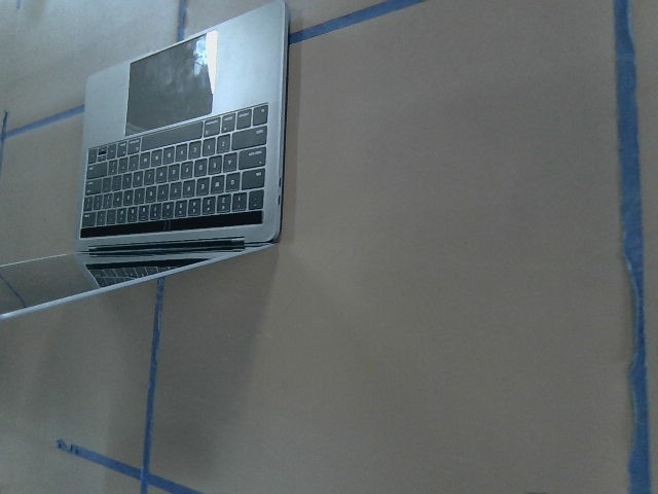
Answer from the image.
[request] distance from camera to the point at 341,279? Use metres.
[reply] Close to 0.355 m.
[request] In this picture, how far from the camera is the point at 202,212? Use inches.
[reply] About 17.2 in from the camera.
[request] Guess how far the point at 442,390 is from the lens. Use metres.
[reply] Depth: 0.304 m.
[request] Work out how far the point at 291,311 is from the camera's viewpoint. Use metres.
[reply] That's 0.377 m.
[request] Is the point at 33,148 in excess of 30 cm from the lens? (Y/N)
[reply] Y.
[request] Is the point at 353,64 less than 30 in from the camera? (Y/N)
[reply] Y.
